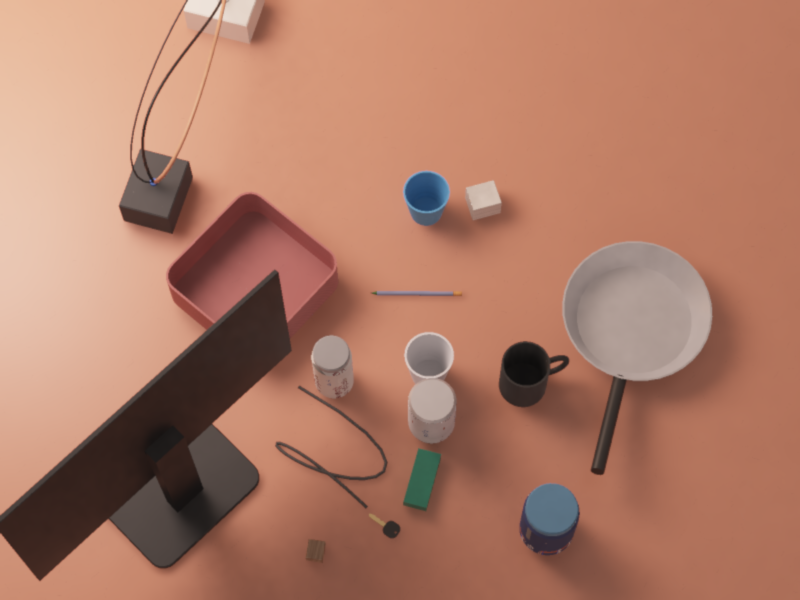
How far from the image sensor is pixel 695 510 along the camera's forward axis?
289.6cm

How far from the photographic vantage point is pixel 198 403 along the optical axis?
2680mm

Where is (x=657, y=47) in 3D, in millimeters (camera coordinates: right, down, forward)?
(444, -435, 3199)

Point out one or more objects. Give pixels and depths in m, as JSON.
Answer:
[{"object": "jar", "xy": [332, 367], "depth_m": 2.844}]

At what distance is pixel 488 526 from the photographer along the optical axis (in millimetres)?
2887

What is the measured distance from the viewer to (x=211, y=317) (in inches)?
118.68

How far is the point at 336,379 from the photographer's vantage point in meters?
2.88

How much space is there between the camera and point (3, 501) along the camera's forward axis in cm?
290.5

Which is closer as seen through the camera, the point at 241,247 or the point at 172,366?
the point at 172,366

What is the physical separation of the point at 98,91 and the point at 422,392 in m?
0.81

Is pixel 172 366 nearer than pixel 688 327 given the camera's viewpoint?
Yes

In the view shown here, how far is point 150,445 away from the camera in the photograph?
2646 millimetres

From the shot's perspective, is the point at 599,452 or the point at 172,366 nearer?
the point at 172,366

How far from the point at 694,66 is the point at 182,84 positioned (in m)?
0.88

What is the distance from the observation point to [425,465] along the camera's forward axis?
290.2cm

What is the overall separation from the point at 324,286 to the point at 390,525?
1.301 feet

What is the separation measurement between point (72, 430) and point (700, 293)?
1029 mm

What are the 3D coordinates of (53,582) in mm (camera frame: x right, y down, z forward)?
(-533, 435, 2857)
